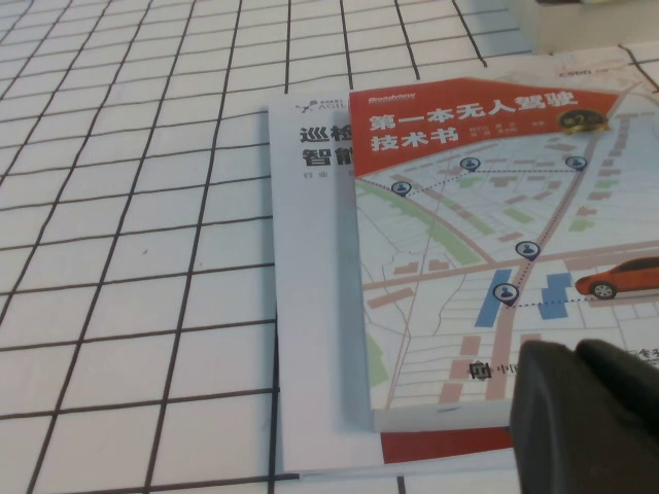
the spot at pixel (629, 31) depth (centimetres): 45.5
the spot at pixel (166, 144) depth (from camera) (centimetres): 46.0
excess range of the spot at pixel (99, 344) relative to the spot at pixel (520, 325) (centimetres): 6.5
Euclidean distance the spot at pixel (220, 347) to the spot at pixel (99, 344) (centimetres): 6.8
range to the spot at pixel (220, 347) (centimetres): 31.0
